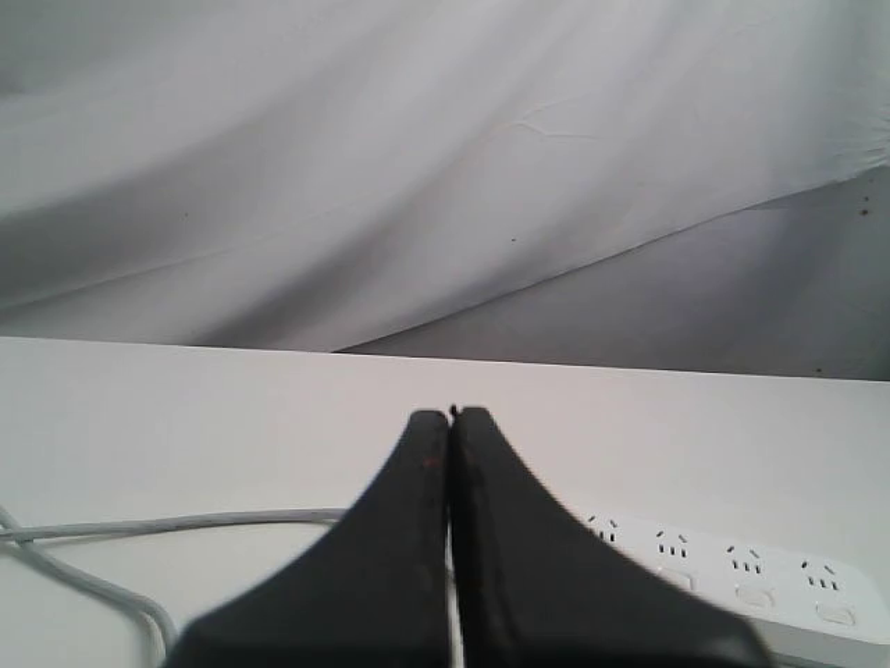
<question>By how much should the gripper move forward to bring its tips level with the power strip at 751,578?
A. 37.1 centimetres
B. 6.8 centimetres
C. 12.0 centimetres
D. 21.0 centimetres</question>
<answer>D</answer>
<question>The power strip at 751,578: lateral and vertical shift needed to align the TCP?
A. left by 17.3 centimetres, up by 21.1 centimetres
B. right by 17.3 centimetres, up by 21.1 centimetres
C. right by 17.3 centimetres, down by 21.1 centimetres
D. left by 17.3 centimetres, down by 21.1 centimetres</question>
<answer>C</answer>
